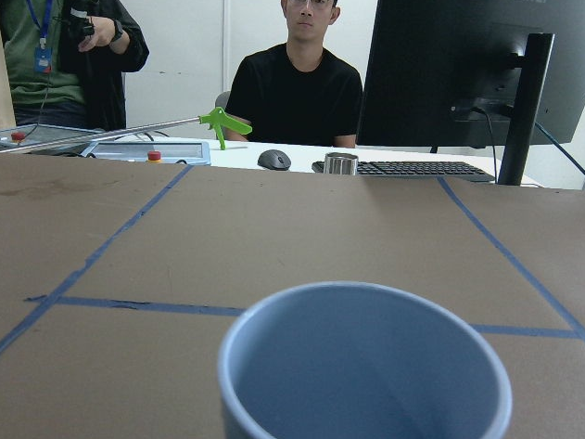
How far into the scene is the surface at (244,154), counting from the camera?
1.224 metres
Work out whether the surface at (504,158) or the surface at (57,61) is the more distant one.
the surface at (57,61)
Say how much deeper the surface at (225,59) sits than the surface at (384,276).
2.084 metres
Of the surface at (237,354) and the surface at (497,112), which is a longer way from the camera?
the surface at (497,112)
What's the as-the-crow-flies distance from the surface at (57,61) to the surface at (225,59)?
1.080 metres
